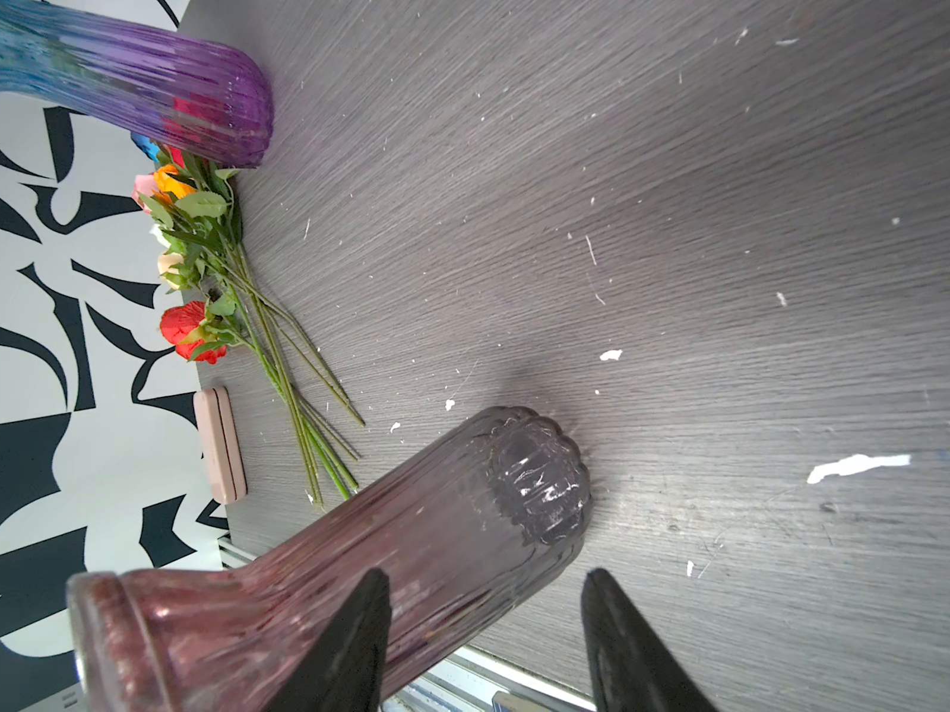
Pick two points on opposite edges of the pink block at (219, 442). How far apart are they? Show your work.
Physical size ~ 16.8 cm
Edges: (208, 389), (232, 502)
Size in the image = sqrt((232 - 208)**2 + (502 - 389)**2) = 116 px
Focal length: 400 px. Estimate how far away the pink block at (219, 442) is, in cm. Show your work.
Distance from the camera = focal length * physical size / size in the image = 400 * 16.8 / 116 = 57.9 cm
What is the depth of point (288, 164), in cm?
42.5
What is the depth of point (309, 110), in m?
0.386
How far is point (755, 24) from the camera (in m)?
0.168
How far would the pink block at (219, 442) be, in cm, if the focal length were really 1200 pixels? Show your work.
Distance from the camera = focal length * physical size / size in the image = 1200 * 16.8 / 116 = 173.8 cm
